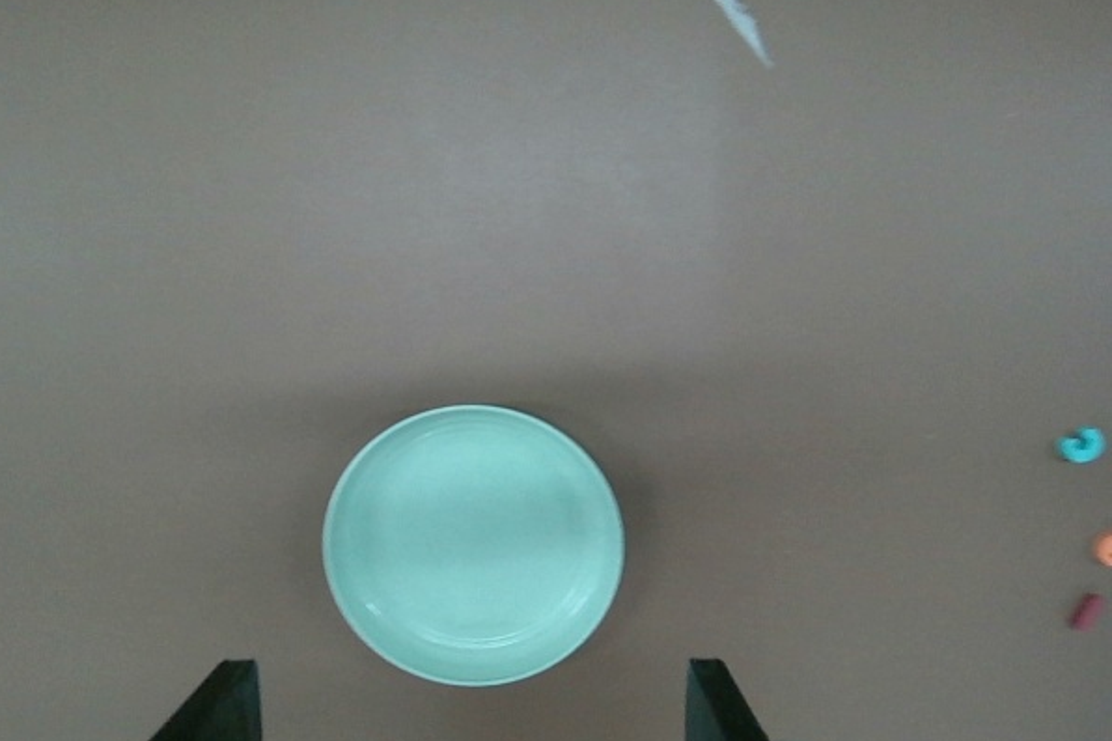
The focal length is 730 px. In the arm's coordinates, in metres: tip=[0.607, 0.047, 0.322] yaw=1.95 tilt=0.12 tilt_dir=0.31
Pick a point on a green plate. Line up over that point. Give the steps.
Green plate: at (474, 525)
Going straight down, the gripper lands at: (509, 394)
Offset right in the picture ≈ -0.025 m
Offset up in the picture ≈ -0.089 m
Picture right, in the arm's axes = (cos(yaw), sin(yaw)) = (cos(1.95), sin(1.95)) = (-0.370, 0.929)
Picture up, in the arm's axes = (-sin(yaw), cos(yaw)) = (-0.929, -0.370)
Move = offset right × picture right + offset up × picture up = -0.025 × (-0.370, 0.929) + (-0.089) × (-0.929, -0.370) = (0.092, 0.010) m
Target = tip + move = (0.607, 0.047) + (0.092, 0.010) = (0.699, 0.057) m
Distance to move = √(0.092² + 0.010²) = 0.093 m
Lined up to begin with (within 0.02 m)? 0.093 ≥ 0.02, so no
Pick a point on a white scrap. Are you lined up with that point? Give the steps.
White scrap: at (736, 12)
Going straight down, the gripper lands at: (509, 394)
Offset right in the picture ≈ 0.146 m
Offset up in the picture ≈ 0.237 m
Picture right, in the arm's axes = (cos(yaw), sin(yaw)) = (cos(1.95), sin(1.95)) = (-0.370, 0.929)
Picture up, in the arm's axes = (-sin(yaw), cos(yaw)) = (-0.929, -0.370)
Move = offset right × picture right + offset up × picture up = 0.146 × (-0.370, 0.929) + 0.237 × (-0.929, -0.370) = (-0.274, 0.048) m
Target = tip + move = (0.607, 0.047) + (-0.274, 0.048) = (0.333, 0.095) m
Distance to move = √((-0.274)² + 0.048²) = 0.278 m
Lined up (within 0.02 m)? 0.278 ≥ 0.02, so no
